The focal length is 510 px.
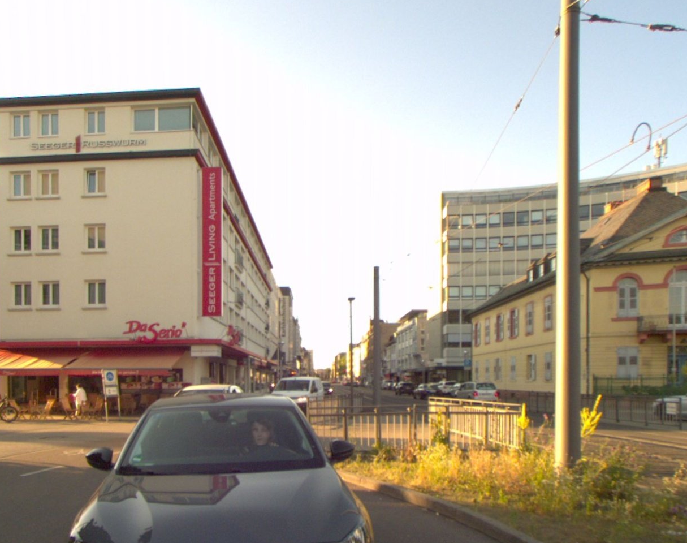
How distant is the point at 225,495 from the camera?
3.01 meters

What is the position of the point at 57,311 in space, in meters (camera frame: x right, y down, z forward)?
(-14.58, 1.88, 24.59)

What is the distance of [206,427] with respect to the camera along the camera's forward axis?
3618 millimetres

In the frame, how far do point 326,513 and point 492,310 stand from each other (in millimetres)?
52822

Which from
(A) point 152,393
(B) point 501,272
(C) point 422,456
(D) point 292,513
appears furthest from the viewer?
(B) point 501,272

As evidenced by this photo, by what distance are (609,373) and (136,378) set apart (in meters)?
28.1

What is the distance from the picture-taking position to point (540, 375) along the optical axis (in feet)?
135

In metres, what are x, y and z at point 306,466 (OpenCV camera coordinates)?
(-0.28, 1.37, 3.47)

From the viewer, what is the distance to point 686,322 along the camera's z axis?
33.3 meters

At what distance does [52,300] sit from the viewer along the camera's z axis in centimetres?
2492

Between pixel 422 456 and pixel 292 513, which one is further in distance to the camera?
pixel 422 456

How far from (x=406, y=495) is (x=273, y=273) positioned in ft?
196

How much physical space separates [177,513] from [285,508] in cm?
63

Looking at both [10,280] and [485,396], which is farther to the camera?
[485,396]

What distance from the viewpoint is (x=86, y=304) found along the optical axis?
24.9 meters

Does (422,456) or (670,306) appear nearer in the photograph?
(422,456)

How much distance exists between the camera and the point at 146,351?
78.5ft

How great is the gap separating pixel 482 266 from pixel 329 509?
7366cm

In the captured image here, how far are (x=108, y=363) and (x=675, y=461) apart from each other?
20.7 meters

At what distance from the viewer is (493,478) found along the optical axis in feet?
22.0

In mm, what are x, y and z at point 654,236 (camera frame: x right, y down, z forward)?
(17997, -1629, 34495)

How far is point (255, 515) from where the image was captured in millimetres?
2698

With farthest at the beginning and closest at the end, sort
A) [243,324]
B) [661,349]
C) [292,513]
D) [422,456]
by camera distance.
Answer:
[243,324], [661,349], [422,456], [292,513]
